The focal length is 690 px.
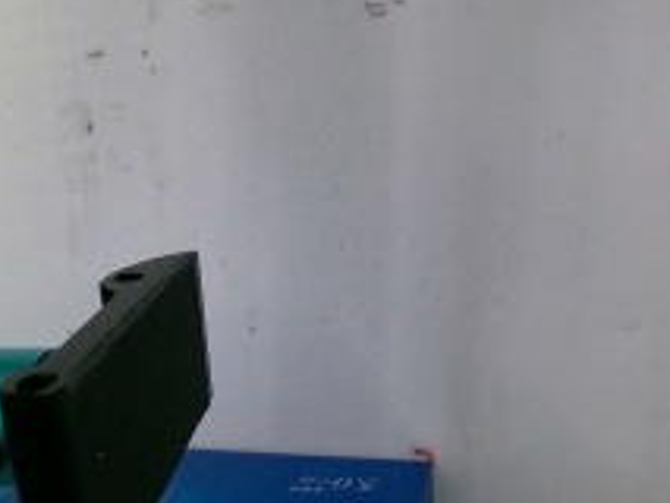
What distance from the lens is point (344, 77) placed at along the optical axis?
0.285m

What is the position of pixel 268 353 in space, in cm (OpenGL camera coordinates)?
(-2.8, -4.5, -30.3)

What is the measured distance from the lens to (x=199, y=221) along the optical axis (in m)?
0.306

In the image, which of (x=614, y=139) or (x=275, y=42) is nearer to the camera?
(x=614, y=139)

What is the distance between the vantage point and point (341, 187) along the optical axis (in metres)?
0.289

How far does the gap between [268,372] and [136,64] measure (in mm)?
145

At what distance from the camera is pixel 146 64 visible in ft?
1.004

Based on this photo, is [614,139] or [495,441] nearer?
[614,139]

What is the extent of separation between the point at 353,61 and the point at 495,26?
5.8 centimetres

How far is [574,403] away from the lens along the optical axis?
0.890 ft

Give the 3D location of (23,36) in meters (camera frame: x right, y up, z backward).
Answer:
(-0.137, 0.095, -0.320)

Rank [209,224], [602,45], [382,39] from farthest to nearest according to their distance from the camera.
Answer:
1. [209,224]
2. [382,39]
3. [602,45]

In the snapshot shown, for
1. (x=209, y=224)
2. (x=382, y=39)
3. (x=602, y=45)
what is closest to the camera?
(x=602, y=45)

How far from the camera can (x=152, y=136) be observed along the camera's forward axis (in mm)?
308

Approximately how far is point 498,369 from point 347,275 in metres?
0.075

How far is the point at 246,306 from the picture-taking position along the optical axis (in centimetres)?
30.4

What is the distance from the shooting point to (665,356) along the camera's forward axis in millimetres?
261

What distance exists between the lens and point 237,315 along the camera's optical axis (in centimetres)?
30.5

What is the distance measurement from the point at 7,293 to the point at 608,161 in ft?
0.901

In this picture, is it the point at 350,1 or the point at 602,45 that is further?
the point at 350,1

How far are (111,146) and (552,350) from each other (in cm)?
21.0

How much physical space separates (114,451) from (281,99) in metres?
0.231

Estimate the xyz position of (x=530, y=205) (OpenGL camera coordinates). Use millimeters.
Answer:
(79, 18, -270)
